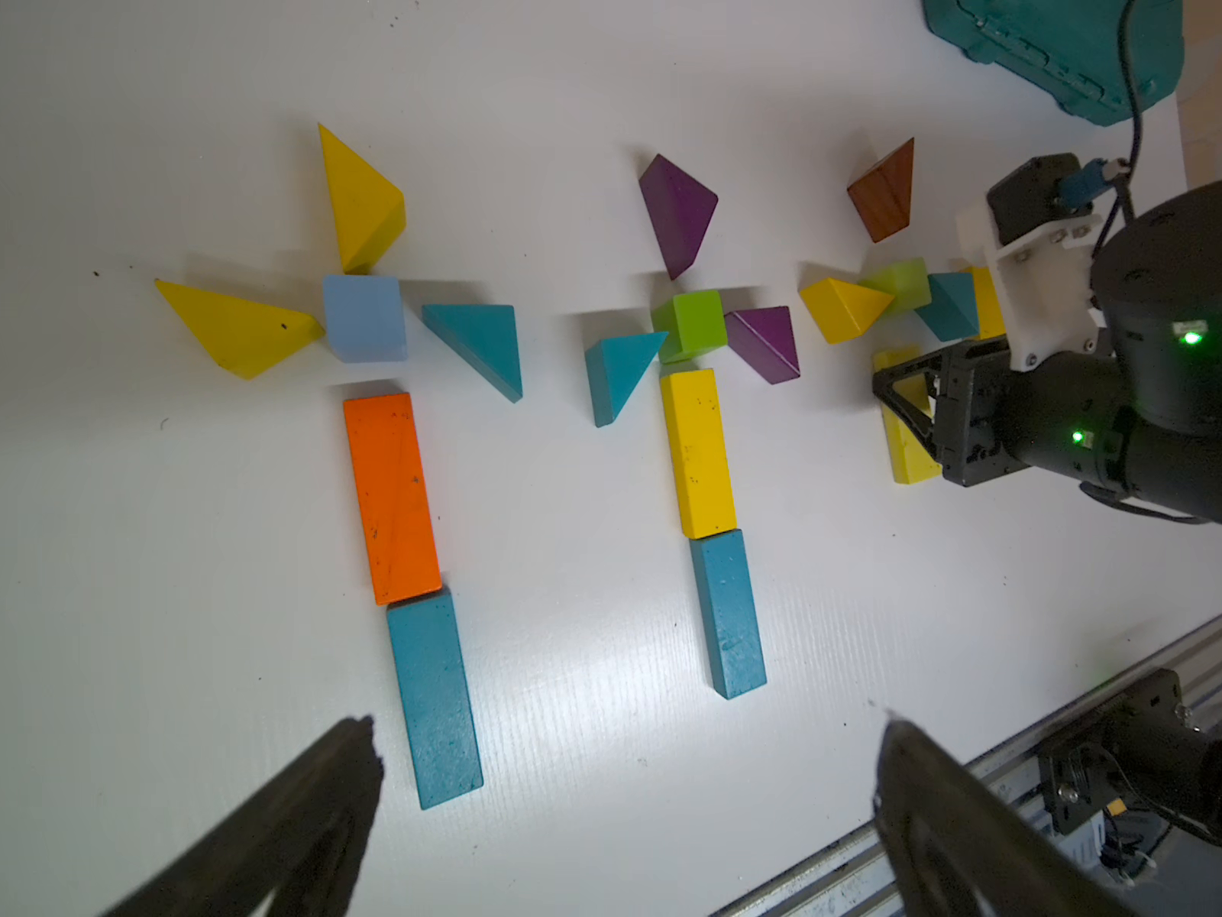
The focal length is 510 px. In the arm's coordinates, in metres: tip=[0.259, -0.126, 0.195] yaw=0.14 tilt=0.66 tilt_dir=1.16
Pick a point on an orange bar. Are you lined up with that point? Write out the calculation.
Orange bar: pixel (376, 418)
Spot straight below the gripper: (494, 590)
Gap right in the picture ≈ -0.056 m
Gap up in the picture ≈ 0.079 m
Picture right, in the arm's axes = (cos(yaw), sin(yaw)) = (cos(0.14), sin(0.14)) = (0.990, 0.140)
Picture up, in the arm's axes = (-sin(yaw), cos(yaw)) = (-0.140, 0.990)
Move = gap right * picture right + gap up * picture up = -0.056 * (0.990, 0.140) + 0.079 * (-0.140, 0.990) = (-0.067, 0.070) m
Target = tip + move = (0.259, -0.126) + (-0.067, 0.070) = (0.192, -0.056) m
Length of the move = sqrt((-0.067)^2 + 0.070^2) = 0.097 m
Lined up (within 0.02 m)? 0.097 >= 0.02, so no
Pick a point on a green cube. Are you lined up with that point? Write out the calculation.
Green cube: pixel (692, 316)
Spot straight below the gripper: (494, 590)
Gap right in the picture ≈ 0.099 m
Gap up in the picture ≈ 0.136 m
Picture right, in the arm's axes = (cos(yaw), sin(yaw)) = (cos(0.14), sin(0.14)) = (0.990, 0.140)
Picture up, in the arm's axes = (-sin(yaw), cos(yaw)) = (-0.140, 0.990)
Move = gap right * picture right + gap up * picture up = 0.099 * (0.990, 0.140) + 0.136 * (-0.140, 0.990) = (0.079, 0.149) m
Target = tip + move = (0.259, -0.126) + (0.079, 0.149) = (0.338, 0.023) m
Length of the move = sqrt(0.079^2 + 0.149^2) = 0.169 m
Lined up (within 0.02 m)? 0.169 >= 0.02, so no
